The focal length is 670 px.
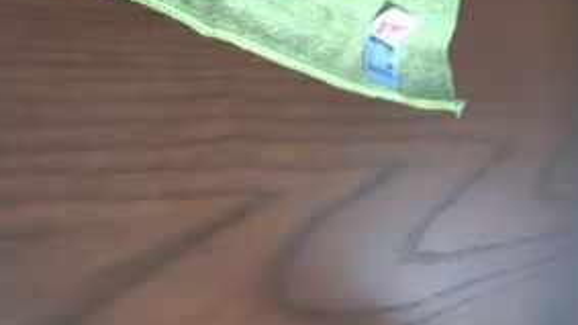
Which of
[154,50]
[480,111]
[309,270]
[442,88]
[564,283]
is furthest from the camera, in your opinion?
[564,283]

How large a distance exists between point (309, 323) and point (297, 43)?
128mm

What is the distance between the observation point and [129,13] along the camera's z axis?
8.58 inches

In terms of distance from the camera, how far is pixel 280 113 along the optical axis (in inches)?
10.71

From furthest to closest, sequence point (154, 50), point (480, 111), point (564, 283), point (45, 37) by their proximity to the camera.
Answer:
point (564, 283) > point (480, 111) > point (154, 50) > point (45, 37)

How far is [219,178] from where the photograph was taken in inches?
10.05

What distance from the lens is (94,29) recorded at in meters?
0.211

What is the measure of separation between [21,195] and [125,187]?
37 millimetres

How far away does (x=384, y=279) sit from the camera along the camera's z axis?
341 mm

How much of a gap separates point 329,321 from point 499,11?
0.194 metres

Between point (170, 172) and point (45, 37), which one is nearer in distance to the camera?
point (45, 37)

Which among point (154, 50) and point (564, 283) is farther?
point (564, 283)

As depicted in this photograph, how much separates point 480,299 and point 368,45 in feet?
0.643

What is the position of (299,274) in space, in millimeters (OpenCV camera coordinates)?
(4, 50, 296)

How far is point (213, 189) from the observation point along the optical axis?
0.835 feet

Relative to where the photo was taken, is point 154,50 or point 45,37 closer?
point 45,37

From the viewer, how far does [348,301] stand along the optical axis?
0.324 m

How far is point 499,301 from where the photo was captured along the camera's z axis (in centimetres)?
43.1

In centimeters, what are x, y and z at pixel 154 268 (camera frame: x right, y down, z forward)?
(-5.0, 3.9, 24.1)

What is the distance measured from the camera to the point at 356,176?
0.312 meters

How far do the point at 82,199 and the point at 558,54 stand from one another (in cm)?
32.8

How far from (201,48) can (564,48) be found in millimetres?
285

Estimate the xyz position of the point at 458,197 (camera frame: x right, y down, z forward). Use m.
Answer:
(0.094, 0.020, 0.375)
